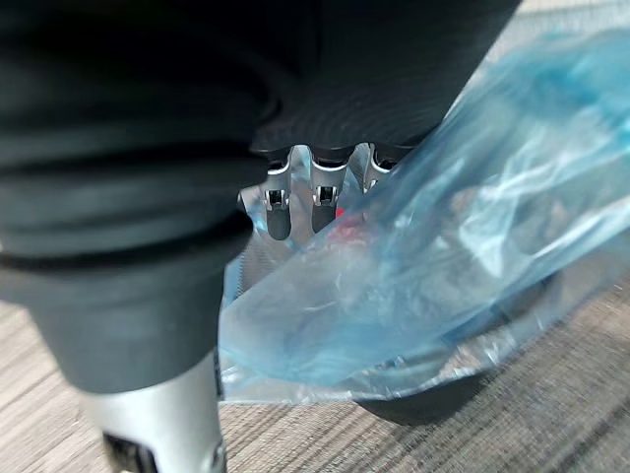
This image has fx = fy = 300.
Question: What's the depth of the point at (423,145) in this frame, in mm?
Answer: Seen from the camera, the point at (423,145) lies at a depth of 114 millimeters.

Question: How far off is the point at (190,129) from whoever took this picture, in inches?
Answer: Measured from the camera, the point at (190,129) is 1.9 inches away.

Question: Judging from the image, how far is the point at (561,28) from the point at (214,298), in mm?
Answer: Between the point at (561,28) and the point at (214,298), the distance is 251 millimeters.

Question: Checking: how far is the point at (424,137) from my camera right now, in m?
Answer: In camera coordinates, the point at (424,137) has a depth of 0.100 meters.

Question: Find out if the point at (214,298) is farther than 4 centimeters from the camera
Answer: yes

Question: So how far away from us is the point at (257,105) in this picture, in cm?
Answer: The estimated depth of the point at (257,105) from the camera is 5.4 centimeters.

